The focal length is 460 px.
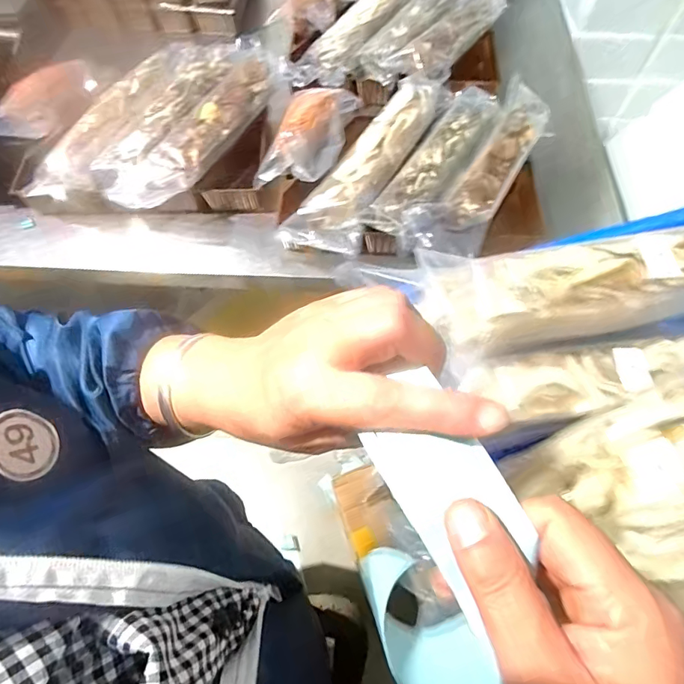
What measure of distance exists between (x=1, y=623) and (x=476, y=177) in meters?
0.78

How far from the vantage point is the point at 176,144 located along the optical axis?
0.80 meters

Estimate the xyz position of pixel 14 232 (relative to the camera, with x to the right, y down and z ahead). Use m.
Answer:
(-0.630, -0.211, 0.895)

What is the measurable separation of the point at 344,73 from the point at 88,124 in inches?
20.10

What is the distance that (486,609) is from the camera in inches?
6.28

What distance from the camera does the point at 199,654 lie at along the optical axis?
189 millimetres

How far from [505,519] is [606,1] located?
4.724 ft

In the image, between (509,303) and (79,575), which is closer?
(79,575)

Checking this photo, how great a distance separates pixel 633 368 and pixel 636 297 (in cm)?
6.7

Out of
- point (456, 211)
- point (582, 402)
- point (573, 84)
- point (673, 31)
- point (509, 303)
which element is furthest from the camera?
point (673, 31)

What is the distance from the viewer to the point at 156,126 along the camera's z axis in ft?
2.81

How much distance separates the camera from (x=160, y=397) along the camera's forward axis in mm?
277

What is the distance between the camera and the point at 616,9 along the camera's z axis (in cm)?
116.7

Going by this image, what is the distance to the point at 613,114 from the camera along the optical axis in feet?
4.53

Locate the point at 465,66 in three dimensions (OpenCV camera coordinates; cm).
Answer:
(27.2, -60.7, 102.2)

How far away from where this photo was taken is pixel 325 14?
107.6 cm

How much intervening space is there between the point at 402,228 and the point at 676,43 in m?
1.05

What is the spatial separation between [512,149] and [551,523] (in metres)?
0.79

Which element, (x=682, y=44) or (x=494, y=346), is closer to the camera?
(x=494, y=346)

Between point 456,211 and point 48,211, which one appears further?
point 48,211

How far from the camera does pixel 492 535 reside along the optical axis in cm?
17.1

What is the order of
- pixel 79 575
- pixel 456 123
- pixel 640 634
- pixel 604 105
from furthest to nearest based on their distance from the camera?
pixel 604 105, pixel 456 123, pixel 79 575, pixel 640 634

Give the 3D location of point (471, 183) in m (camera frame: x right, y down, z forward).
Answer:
(0.211, -0.257, 0.756)
